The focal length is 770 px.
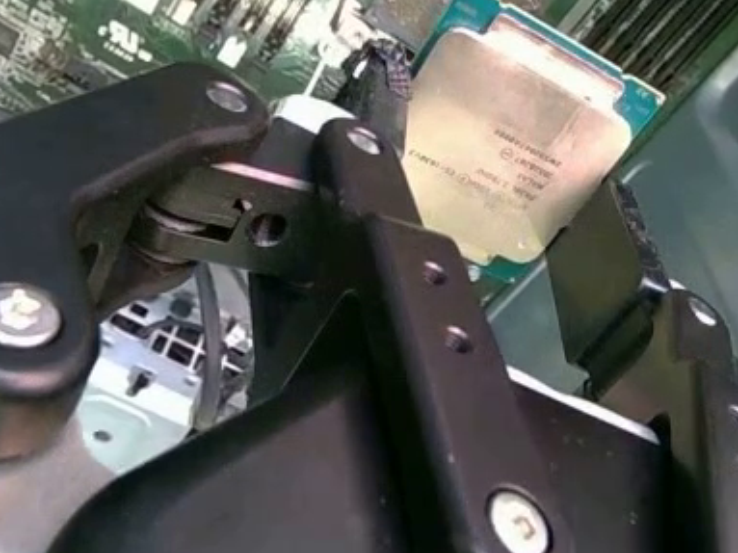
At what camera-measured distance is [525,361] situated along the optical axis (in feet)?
0.968

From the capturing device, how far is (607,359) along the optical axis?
0.430 ft

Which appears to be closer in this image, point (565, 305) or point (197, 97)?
point (197, 97)

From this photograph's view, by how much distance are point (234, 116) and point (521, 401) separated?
2.13 inches

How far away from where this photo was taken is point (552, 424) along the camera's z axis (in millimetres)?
89

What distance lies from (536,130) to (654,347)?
50mm

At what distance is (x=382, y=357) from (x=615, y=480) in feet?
0.100

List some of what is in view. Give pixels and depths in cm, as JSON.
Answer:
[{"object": "cpu", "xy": [517, 149], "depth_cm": 14.8}]

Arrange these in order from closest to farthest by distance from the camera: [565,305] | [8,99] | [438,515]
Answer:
1. [438,515]
2. [565,305]
3. [8,99]

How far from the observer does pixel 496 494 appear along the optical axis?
0.067m

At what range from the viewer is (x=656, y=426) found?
10.2 centimetres

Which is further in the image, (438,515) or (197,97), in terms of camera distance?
(197,97)

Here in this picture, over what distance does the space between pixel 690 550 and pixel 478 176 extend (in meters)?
0.090

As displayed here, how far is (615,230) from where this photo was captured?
0.142 metres

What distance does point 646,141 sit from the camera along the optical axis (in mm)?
287

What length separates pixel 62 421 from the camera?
0.231 ft

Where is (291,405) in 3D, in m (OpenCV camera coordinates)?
(-0.007, 0.012, 0.076)

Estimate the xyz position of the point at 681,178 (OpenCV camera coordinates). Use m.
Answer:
(0.110, -0.034, 0.258)
